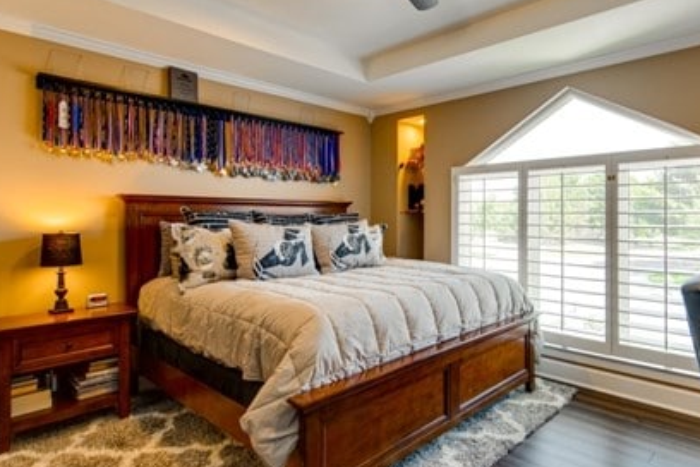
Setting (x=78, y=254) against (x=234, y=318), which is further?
(x=78, y=254)

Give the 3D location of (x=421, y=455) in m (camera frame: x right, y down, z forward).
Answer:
(0.40, 1.19, 2.49)

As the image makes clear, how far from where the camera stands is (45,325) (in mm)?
2813

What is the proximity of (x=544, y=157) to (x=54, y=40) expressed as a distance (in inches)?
140

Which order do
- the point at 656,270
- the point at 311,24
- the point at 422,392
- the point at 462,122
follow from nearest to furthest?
the point at 422,392 < the point at 656,270 < the point at 311,24 < the point at 462,122

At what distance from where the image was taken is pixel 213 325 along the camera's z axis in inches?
99.5

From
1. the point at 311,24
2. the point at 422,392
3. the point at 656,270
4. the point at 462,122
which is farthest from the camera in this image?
the point at 462,122

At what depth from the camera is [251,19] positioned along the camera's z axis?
3241 millimetres

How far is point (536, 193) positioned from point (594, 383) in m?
1.51

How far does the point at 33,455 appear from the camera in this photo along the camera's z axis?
274 centimetres

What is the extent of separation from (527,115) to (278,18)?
210 centimetres

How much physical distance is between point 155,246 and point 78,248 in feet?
1.93

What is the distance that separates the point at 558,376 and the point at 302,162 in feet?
9.57

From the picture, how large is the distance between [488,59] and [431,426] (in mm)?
2549

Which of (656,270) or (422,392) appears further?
(656,270)

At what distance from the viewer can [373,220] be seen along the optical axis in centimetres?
512

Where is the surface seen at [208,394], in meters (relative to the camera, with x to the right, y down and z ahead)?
(-0.73, 0.85, 2.64)

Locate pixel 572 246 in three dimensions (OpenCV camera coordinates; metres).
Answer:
(1.72, 0.10, 3.31)

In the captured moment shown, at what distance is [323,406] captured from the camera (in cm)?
192

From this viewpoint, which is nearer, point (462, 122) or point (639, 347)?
point (639, 347)

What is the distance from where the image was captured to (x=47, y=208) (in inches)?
127

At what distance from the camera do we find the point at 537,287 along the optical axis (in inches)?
140

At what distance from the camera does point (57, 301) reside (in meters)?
3.13
